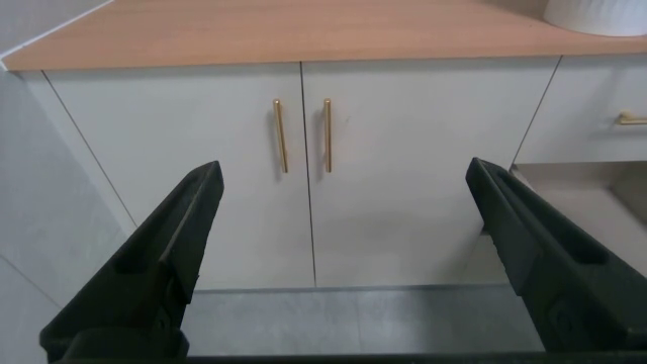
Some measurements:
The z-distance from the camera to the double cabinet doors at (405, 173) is 64.7 cm.
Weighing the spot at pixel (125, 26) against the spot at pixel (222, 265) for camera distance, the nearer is the spot at pixel (125, 26).
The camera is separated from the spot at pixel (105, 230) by 67.6 cm.
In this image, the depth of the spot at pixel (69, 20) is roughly 59.3 cm.
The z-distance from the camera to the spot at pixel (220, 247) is 78.7 cm.
